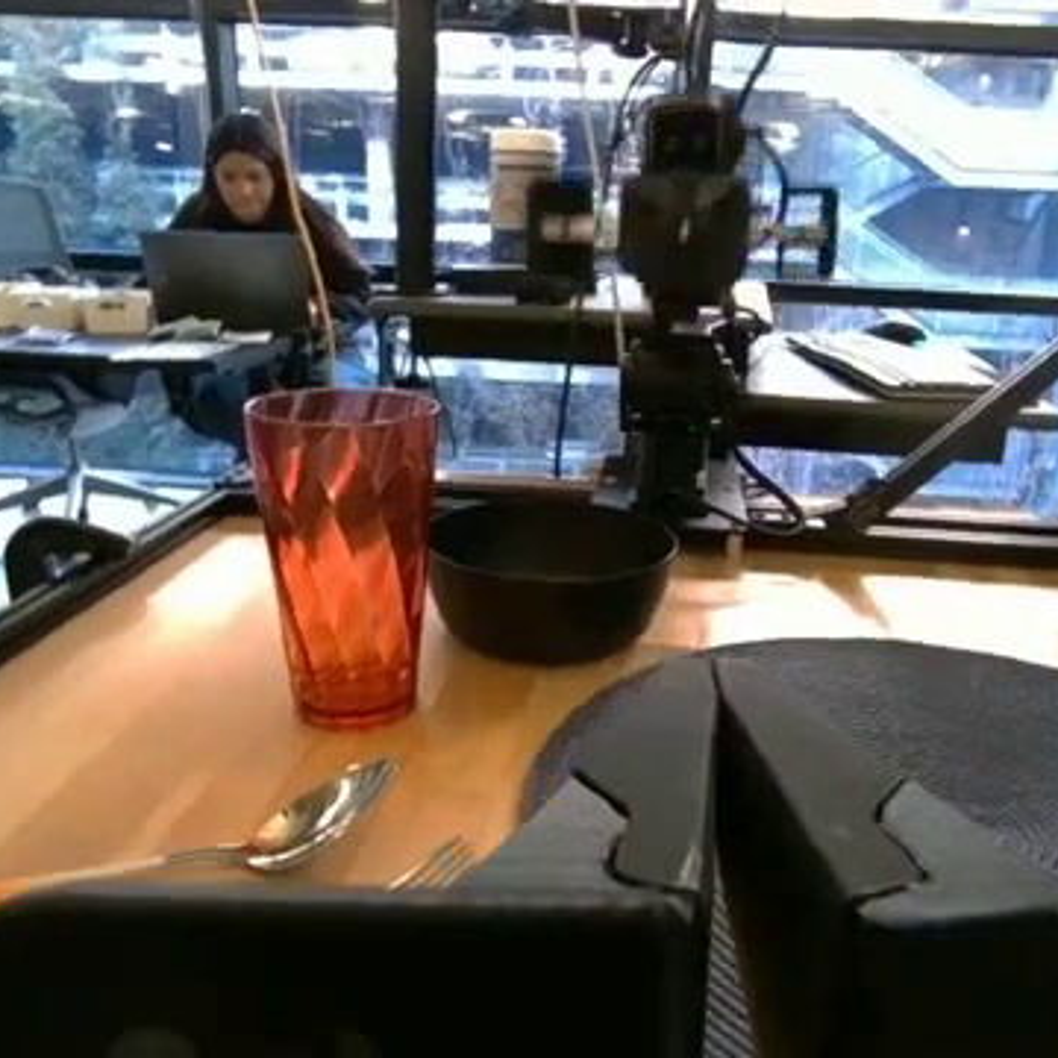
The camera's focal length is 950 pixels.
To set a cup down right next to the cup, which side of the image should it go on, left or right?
left
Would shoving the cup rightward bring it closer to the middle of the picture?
yes
